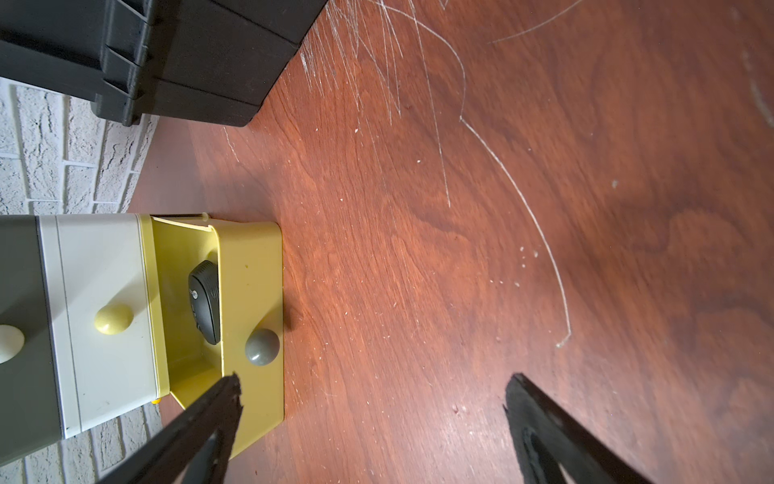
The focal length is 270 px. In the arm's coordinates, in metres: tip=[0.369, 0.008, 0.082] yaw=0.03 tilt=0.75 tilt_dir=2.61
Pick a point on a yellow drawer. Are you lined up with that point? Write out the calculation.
Yellow drawer: at (252, 268)
Where the gripper would land if it went straight down: (455, 327)
Error right in the picture ≈ -0.171 m
Error up in the picture ≈ 0.013 m
Picture right, in the arm's axes = (cos(yaw), sin(yaw)) = (cos(0.03), sin(0.03)) = (1.000, 0.030)
Picture up, in the arm's axes = (-sin(yaw), cos(yaw)) = (-0.030, 1.000)
Move = error right * picture right + error up * picture up = -0.171 * (1.000, 0.030) + 0.013 * (-0.030, 1.000) = (-0.171, 0.008) m
Target = tip + move = (0.369, 0.008) + (-0.171, 0.008) = (0.198, 0.016) m
Length of the move = sqrt((-0.171)^2 + 0.008^2) = 0.171 m
Lined up (within 0.02 m)? 0.171 >= 0.02, so no
